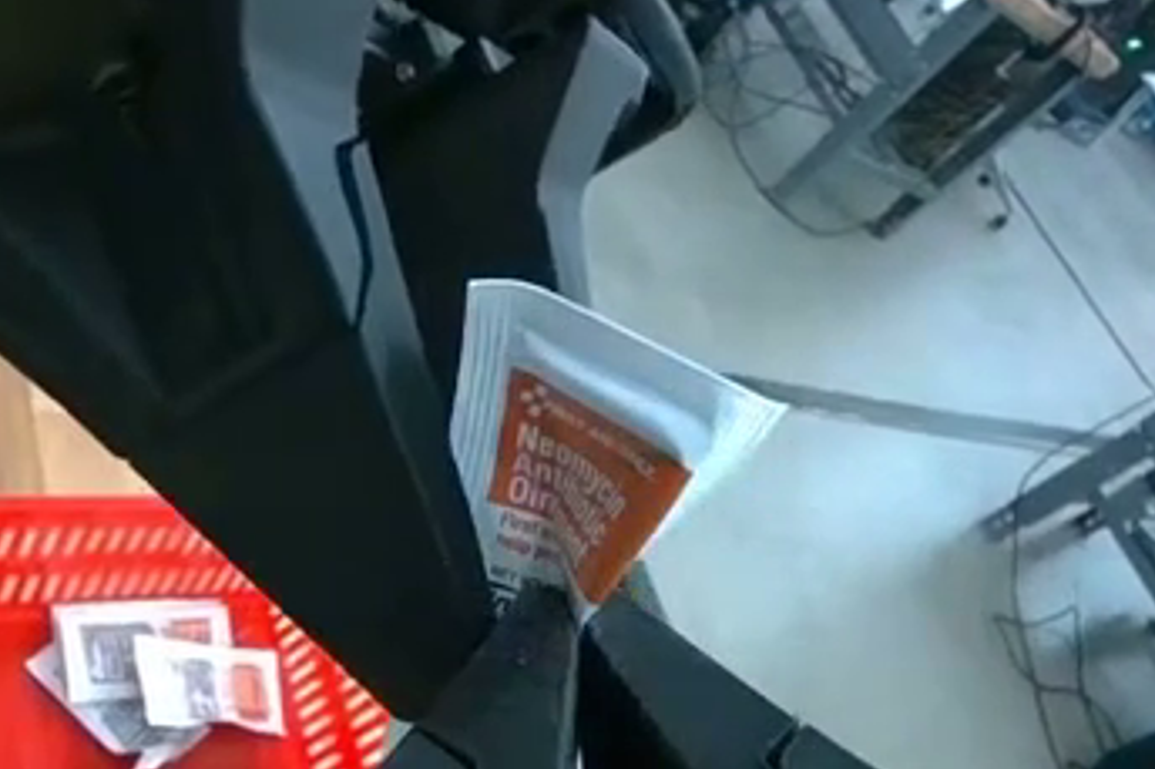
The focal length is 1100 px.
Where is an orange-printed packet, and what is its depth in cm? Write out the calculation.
Pixel: (606, 431)
Edges: (503, 600), (633, 335)
Apparent size = √((633 - 503)² + (600 - 335)²) = 295 px
Real size ≈ 2.9 cm
Depth = focal length · real size / apparent size = 1100 · 2.9 / 295 = 10.8 cm
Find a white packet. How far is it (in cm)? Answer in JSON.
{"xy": [203, 683], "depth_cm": 38.5}
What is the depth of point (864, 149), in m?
3.229
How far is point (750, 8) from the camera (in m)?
3.268
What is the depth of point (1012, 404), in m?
3.368
